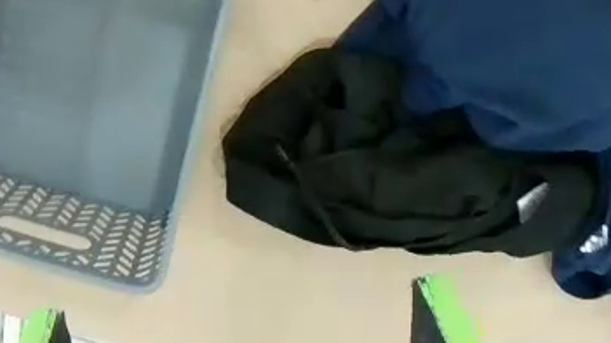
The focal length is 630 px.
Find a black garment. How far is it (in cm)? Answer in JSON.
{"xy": [376, 174], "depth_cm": 49.9}
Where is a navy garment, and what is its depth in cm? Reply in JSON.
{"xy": [550, 28], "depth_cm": 43.6}
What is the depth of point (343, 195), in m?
0.514
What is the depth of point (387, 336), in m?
0.630
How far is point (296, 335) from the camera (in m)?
0.632
